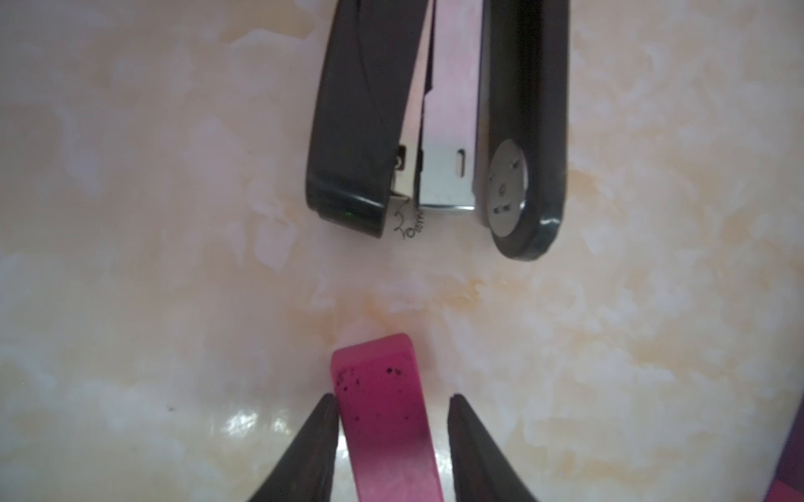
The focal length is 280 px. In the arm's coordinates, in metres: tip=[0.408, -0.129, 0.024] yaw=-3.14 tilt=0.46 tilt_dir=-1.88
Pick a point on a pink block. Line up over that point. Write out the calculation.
Pink block: pixel (378, 434)
Where the gripper would land: (393, 408)
Offset right in the image ≈ -0.005 m
Offset up in the image ≈ -0.008 m
Image right, in the arm's axes = (cos(yaw), sin(yaw)) = (cos(-3.14), sin(-3.14)) = (-1.000, -0.002)
Image up, in the arm's axes = (-sin(yaw), cos(yaw)) = (0.002, -1.000)
Move = offset right * image right + offset up * image up = -0.005 * (-1.000, -0.002) + (-0.008) * (0.002, -1.000) = (0.005, 0.008) m
Target = tip + move = (0.408, -0.129) + (0.005, 0.008) = (0.413, -0.121) m
Distance to move = sqrt(0.005^2 + 0.008^2) = 0.009 m
Lined up already (within 0.02 m)? 0.009 < 0.02, so yes
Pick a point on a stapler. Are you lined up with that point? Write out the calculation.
Stapler: pixel (360, 130)
Where the gripper would land: (393, 408)
Offset right in the image ≈ -0.011 m
Offset up in the image ≈ 0.081 m
Image right, in the arm's axes = (cos(yaw), sin(yaw)) = (cos(-3.14), sin(-3.14)) = (-1.000, -0.002)
Image up, in the arm's axes = (-sin(yaw), cos(yaw)) = (0.002, -1.000)
Move = offset right * image right + offset up * image up = -0.011 * (-1.000, -0.002) + 0.081 * (0.002, -1.000) = (0.011, -0.081) m
Target = tip + move = (0.408, -0.129) + (0.011, -0.081) = (0.419, -0.210) m
Distance to move = sqrt(0.011^2 + (-0.081)^2) = 0.082 m
Lined up (within 0.02 m)? 0.082 >= 0.02, so no
